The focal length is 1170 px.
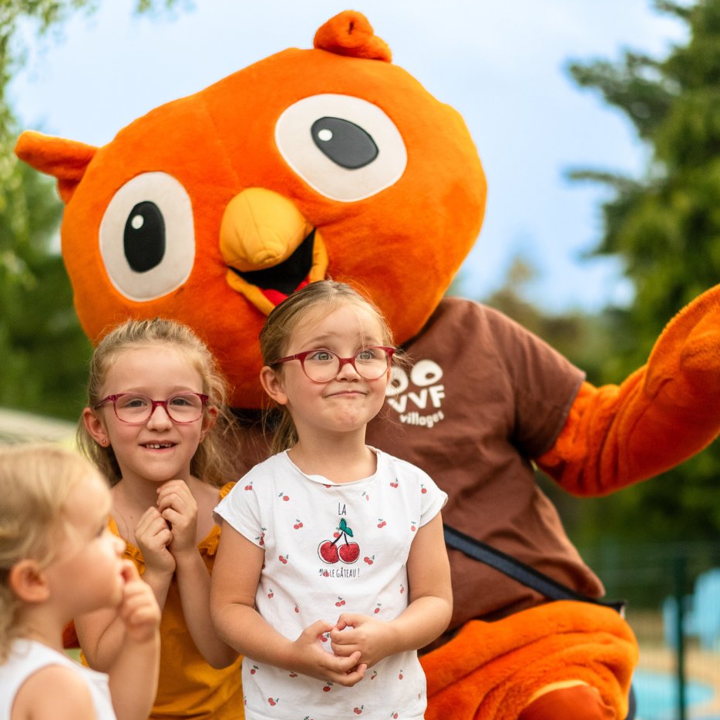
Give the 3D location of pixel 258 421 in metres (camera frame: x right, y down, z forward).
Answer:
(-0.27, 0.16, 3.08)

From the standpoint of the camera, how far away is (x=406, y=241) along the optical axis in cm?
305

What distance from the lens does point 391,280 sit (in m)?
3.04

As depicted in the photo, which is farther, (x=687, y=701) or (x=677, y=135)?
(x=677, y=135)

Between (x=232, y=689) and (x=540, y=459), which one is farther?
(x=540, y=459)

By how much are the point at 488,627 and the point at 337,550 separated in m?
0.79

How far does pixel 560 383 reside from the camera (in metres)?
3.17

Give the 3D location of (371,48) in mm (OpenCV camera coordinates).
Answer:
(34, -887, 3334)

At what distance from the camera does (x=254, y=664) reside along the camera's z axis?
2.30 meters

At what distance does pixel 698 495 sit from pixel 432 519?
14729 millimetres

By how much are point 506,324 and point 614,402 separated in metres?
0.36

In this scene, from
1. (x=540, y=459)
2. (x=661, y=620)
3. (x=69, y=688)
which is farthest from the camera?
(x=661, y=620)

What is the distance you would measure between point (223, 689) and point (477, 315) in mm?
1241

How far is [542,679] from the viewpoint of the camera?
2756 mm

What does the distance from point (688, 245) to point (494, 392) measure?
14228mm

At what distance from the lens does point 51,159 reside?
3327 millimetres

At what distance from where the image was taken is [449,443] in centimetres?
303

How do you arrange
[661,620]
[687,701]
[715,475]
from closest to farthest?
[687,701], [661,620], [715,475]

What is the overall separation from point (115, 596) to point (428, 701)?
121 centimetres

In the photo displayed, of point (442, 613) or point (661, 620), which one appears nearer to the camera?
point (442, 613)

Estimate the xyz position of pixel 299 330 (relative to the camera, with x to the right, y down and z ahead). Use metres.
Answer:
(-0.12, -0.06, 2.36)

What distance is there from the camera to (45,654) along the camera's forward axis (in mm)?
1760

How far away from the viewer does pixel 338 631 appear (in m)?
2.07
